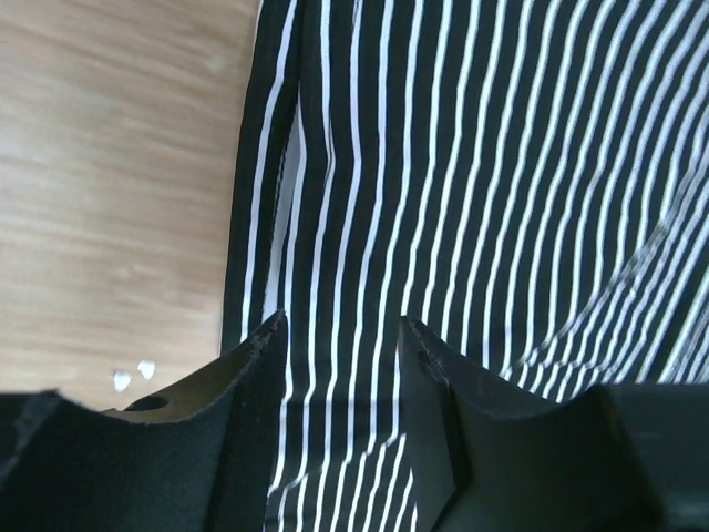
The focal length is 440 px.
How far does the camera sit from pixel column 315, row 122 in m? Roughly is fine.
0.14

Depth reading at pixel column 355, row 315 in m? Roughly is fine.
0.18

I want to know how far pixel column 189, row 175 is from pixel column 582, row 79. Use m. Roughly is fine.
0.14

